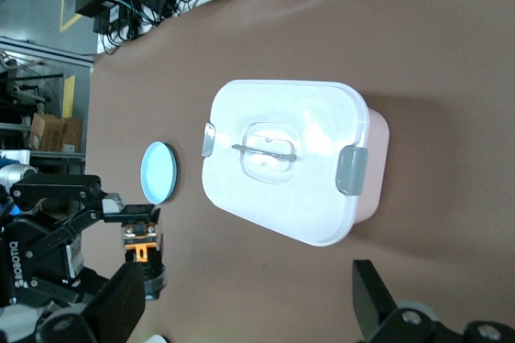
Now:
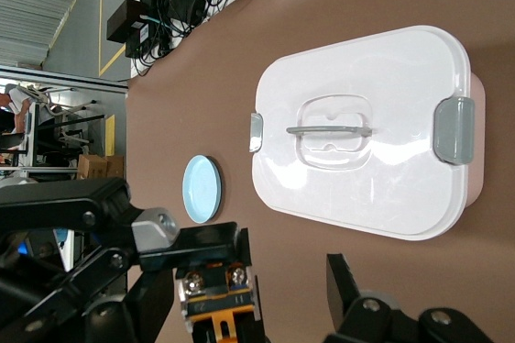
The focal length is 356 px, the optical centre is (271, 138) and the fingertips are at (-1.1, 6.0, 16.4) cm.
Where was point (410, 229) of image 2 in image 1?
[313, 237]
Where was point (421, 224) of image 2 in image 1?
[321, 235]
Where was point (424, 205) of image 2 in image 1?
[324, 222]
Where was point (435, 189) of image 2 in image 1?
[333, 211]
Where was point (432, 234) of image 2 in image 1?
[327, 243]
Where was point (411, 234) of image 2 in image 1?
[314, 241]
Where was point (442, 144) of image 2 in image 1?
[341, 179]
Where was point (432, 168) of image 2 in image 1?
[332, 195]
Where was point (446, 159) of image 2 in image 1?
[343, 190]
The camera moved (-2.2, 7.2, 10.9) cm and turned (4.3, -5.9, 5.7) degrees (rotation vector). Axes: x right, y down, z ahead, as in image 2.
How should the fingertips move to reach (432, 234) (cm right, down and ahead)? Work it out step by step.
In image 1: (327, 243)
Lens distortion: small
Corrected for the turn = (327, 243) rotated by (-4.3, 5.9, -5.7) degrees = (379, 267)
Disparity in x = 379 - 432 = -53 px
Pixels from centre = 379 - 271 = 108 px
Depth = (focal length × move right - pixels from centre × move ahead) / disparity = (356 × (-2.2) - 108 × 10.9) / (-53) = (-783.2 - 1177.2) / (-53) = -1960.4 / (-53) = 37.0 cm
Right of the camera = (x - centre x) × depth / focal length = (432 - 271) × 37.0 / 356 = 16.7 cm
Down from the camera = (y - centre y) × depth / focal length = (234 - 138) × 37.0 / 356 = 10.0 cm
From the fingertips = (right, down, depth) - fingertips = (16.7, 10.0, 37.0) - (-1.1, 6.0, 16.4) = (17.8, 4.0, 20.6) cm
Is that point where the fingertips would close? no
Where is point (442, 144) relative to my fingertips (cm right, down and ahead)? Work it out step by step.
In image 1: (341, 179)
Lens distortion: small
Corrected for the turn = (341, 179) rotated by (-4.3, 5.9, -5.7) degrees = (386, 198)
Disparity in x = 386 - 442 = -56 px
Pixels from centre = 386 - 271 = 115 px
Depth = (focal length × move right - pixels from centre × move ahead) / disparity = (356 × (-2.2) - 115 × 10.9) / (-56) = (-783.2 - 1253.5) / (-56) = -2036.7 / (-56) = 36.4 cm
Right of the camera = (x - centre x) × depth / focal length = (442 - 271) × 36.4 / 356 = 17.5 cm
Down from the camera = (y - centre y) × depth / focal length = (144 - 138) × 36.4 / 356 = 0.6 cm
From the fingertips = (right, down, depth) - fingertips = (17.5, 0.6, 36.4) - (-1.1, 6.0, 16.4) = (18.6, -5.4, 20.0) cm
Is that point where the fingertips would close? no
